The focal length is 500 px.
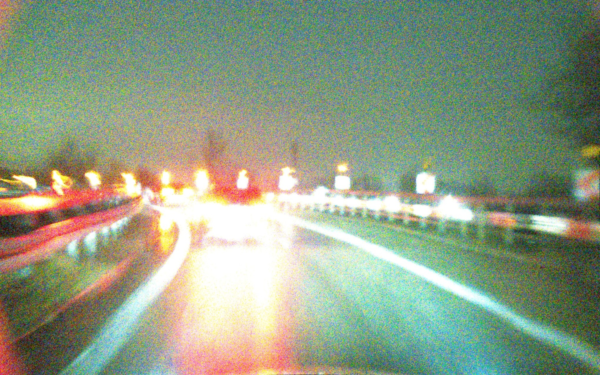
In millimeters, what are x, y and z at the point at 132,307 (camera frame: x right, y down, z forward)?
(-2067, 1415, 6062)

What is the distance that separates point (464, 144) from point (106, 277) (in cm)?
1286

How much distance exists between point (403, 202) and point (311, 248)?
7658 millimetres

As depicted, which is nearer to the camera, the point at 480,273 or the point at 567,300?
the point at 567,300

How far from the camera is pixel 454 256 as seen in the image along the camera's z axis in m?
10.4

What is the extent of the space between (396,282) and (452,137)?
10.5 m

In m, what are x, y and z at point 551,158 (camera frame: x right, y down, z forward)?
(5.01, -0.50, 10.25)

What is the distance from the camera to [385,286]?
24.2ft

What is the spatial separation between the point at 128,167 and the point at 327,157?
3927cm

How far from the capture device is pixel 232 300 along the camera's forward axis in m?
6.64

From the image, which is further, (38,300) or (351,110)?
(351,110)

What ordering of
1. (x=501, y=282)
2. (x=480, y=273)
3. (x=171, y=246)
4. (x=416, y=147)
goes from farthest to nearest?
(x=416, y=147), (x=171, y=246), (x=480, y=273), (x=501, y=282)

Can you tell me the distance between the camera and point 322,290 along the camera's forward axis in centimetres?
708

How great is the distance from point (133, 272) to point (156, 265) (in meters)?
0.67

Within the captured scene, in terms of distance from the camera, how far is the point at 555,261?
380 inches

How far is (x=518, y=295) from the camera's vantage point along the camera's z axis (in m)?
6.89

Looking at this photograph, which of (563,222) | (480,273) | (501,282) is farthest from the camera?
(563,222)

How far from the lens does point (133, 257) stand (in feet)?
31.9

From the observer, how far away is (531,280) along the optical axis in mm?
7953

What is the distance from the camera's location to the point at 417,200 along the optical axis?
1749 centimetres

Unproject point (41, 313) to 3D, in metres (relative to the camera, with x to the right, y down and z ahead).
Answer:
(-2.82, 1.32, 5.41)

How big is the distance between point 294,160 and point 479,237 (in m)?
20.0

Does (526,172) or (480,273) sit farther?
(526,172)
